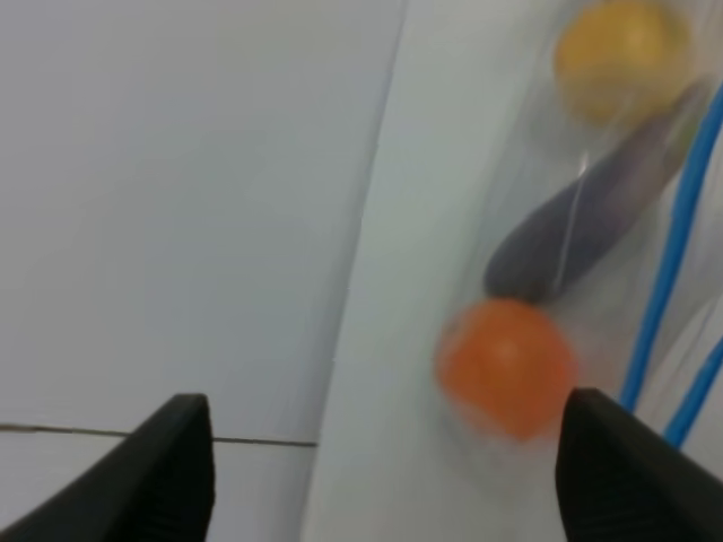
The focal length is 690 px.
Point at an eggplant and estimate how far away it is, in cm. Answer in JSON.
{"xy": [566, 236], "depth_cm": 43.9}
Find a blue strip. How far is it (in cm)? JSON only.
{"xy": [694, 172], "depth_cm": 38.2}
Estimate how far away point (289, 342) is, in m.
0.568
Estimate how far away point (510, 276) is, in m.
0.468
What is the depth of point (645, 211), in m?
0.402
